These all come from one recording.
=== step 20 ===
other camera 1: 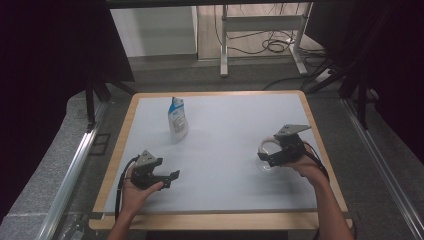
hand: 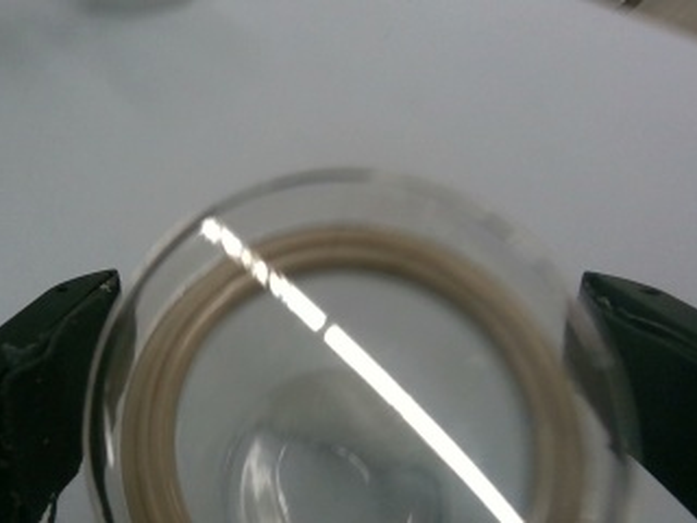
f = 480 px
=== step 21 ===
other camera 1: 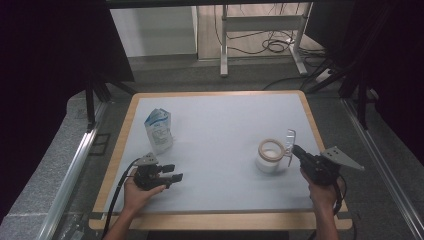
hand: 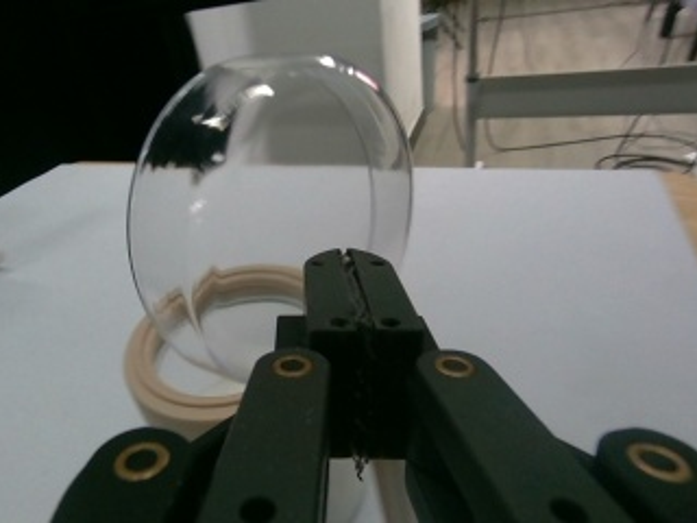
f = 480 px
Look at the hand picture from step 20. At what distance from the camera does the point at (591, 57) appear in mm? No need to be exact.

297 millimetres

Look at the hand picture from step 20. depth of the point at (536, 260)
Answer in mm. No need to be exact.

214 millimetres

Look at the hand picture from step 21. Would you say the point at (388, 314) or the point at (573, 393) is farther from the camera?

the point at (573, 393)

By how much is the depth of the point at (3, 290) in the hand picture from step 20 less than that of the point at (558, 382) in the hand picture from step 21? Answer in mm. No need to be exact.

63 millimetres

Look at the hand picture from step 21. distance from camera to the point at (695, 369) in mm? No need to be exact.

250 millimetres

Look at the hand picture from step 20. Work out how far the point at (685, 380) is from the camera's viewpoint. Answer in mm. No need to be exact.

69 millimetres

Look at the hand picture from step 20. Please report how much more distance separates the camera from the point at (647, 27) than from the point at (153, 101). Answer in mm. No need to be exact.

60 millimetres

